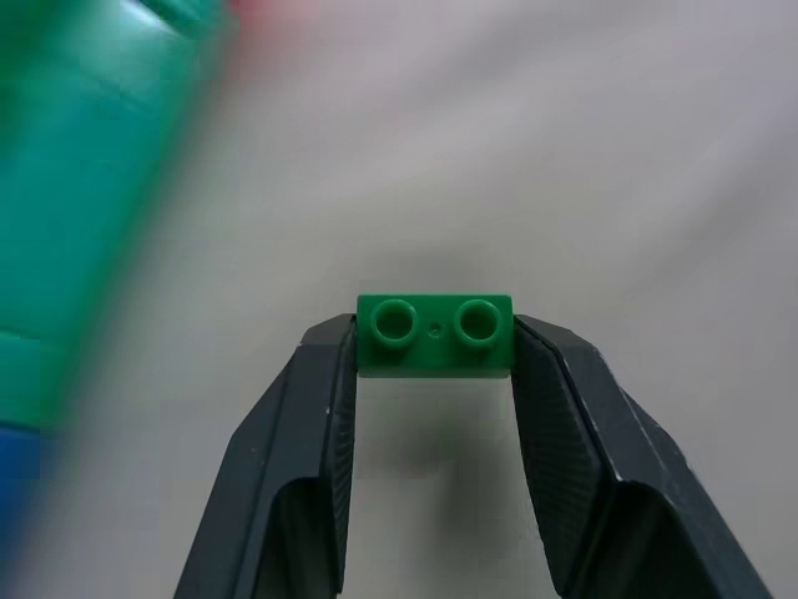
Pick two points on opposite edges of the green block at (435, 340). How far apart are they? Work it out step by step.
Actual size: about 1.6 cm
Endpoints: (435, 295), (435, 377)
Apparent size = 377 - 295 = 82 px
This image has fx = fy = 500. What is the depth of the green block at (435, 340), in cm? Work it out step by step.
Depth = focal length * actual size / apparent size = 500 * 1.6 / 82 = 9.8 cm
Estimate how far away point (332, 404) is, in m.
0.069
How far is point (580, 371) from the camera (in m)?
0.072
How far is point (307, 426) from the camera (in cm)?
6.6
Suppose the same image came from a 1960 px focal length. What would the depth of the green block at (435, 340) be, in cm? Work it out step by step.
Depth = focal length * actual size / apparent size = 1960 * 1.6 / 82 = 38.2 cm
